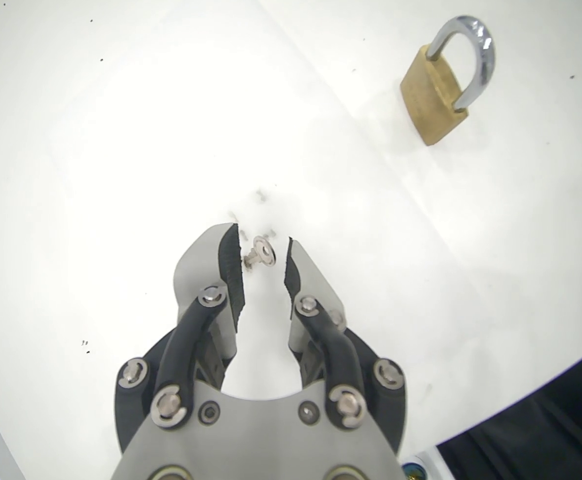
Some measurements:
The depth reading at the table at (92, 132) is 172 mm.
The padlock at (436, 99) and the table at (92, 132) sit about 244 mm from each other.
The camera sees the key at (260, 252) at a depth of 155 mm.
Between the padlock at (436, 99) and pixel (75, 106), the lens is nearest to the padlock at (436, 99).
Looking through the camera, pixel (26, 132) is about 176 mm away.
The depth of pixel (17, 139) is 177 mm.
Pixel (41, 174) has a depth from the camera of 174 mm.
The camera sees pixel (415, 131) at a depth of 158 mm.
